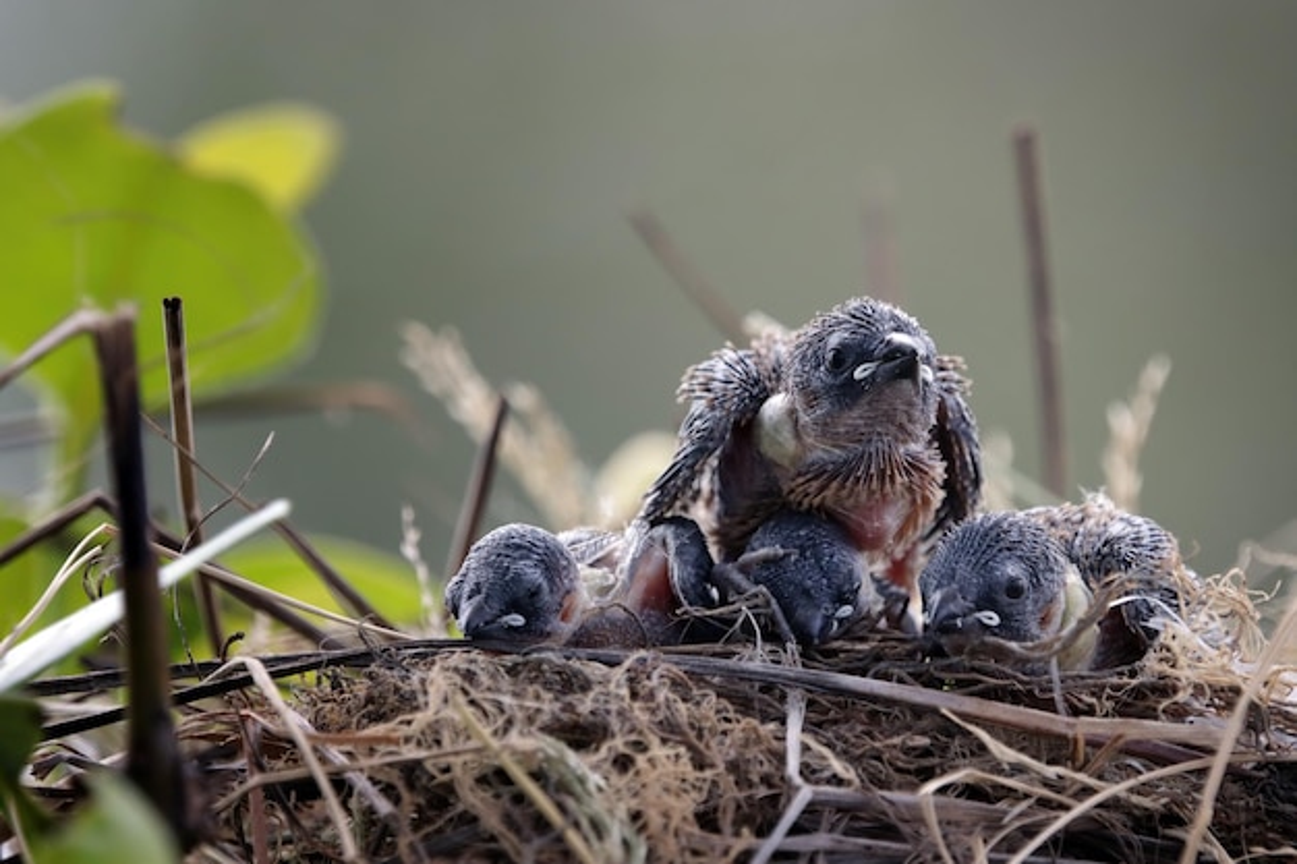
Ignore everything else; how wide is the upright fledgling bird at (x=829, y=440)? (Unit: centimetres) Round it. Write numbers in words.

Four centimetres.

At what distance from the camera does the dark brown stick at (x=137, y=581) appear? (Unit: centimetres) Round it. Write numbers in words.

Nineteen centimetres.

